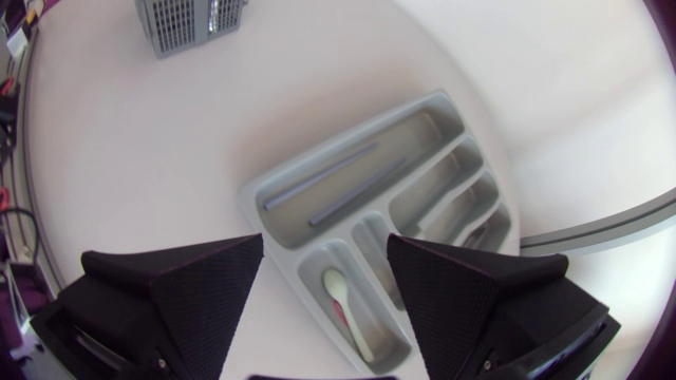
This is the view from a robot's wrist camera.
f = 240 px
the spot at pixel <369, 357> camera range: 0.23 meters
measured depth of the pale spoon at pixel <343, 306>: 0.25 meters
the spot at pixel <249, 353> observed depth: 0.20 meters
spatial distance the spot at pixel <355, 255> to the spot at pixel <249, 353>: 0.16 meters
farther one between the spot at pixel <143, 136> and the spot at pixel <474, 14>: The spot at pixel <474, 14>
